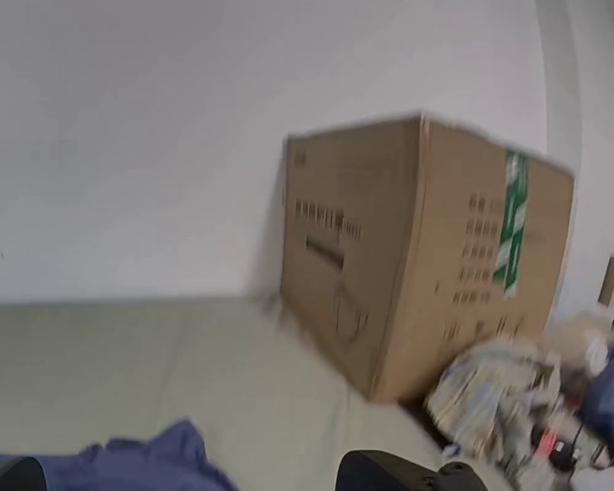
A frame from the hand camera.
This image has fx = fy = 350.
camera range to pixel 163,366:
616 millimeters
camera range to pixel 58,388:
474 millimeters
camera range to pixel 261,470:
409 millimeters
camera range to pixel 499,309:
669 millimeters
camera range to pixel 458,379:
560 millimeters
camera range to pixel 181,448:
402 millimeters
